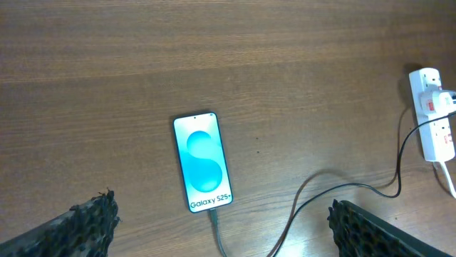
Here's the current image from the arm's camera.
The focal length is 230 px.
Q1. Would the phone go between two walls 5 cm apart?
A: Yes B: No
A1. B

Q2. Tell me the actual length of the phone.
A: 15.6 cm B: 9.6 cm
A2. A

